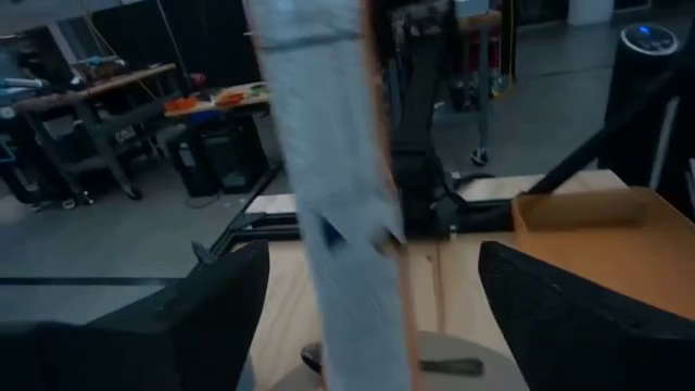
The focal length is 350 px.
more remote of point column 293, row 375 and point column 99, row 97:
point column 99, row 97
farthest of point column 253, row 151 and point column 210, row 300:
point column 253, row 151
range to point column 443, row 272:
0.5m
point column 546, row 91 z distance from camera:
3.8m
